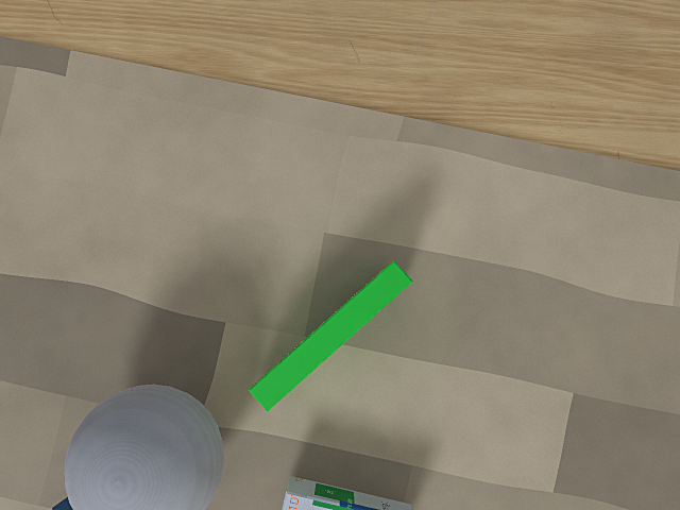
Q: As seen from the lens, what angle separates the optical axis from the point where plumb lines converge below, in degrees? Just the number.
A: 5
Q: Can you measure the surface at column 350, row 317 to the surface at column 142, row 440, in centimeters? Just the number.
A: 9.8
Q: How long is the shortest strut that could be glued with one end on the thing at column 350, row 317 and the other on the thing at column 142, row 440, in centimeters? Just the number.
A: 2.2
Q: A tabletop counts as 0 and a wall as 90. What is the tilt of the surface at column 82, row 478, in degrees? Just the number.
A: 29
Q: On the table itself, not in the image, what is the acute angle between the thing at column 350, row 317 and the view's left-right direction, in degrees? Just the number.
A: 42
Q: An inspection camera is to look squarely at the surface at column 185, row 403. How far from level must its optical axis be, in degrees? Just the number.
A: 10
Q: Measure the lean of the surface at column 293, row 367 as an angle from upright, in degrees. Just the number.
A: 90
